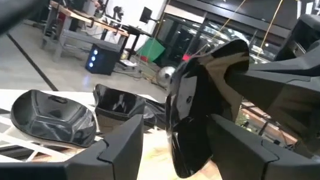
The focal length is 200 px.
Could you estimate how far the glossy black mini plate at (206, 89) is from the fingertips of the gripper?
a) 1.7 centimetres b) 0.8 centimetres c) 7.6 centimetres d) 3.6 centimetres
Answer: d) 3.6 centimetres
